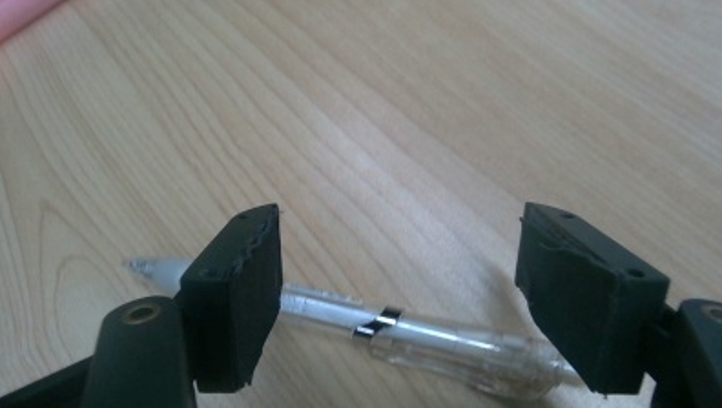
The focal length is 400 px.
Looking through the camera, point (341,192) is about 14 cm away.
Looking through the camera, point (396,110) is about 15 cm away.
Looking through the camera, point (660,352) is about 6 cm away.
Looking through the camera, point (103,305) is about 14 cm away.
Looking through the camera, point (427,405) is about 11 cm away.
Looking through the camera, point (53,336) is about 14 cm away.
